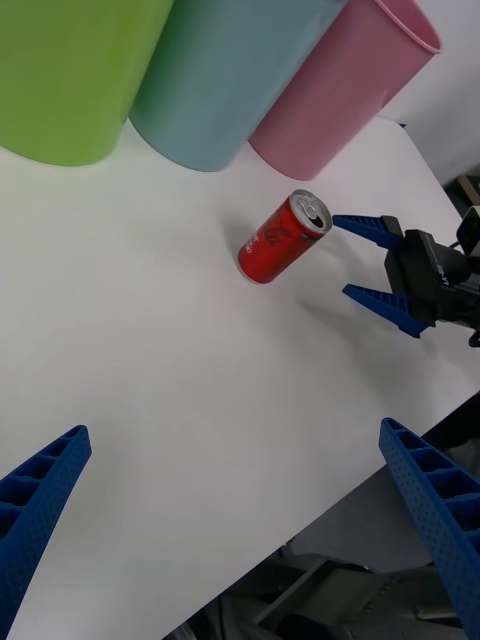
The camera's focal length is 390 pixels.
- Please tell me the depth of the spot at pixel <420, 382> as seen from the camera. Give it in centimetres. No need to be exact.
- approximately 52cm
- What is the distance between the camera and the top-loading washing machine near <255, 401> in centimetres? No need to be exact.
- I can't find the top-loading washing machine in this picture.
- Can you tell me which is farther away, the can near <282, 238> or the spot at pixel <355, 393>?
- the spot at pixel <355, 393>
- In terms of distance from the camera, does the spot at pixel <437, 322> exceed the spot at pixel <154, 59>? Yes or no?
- yes
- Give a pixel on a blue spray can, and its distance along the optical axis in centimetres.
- This image doesn't seem to have a blue spray can in it.
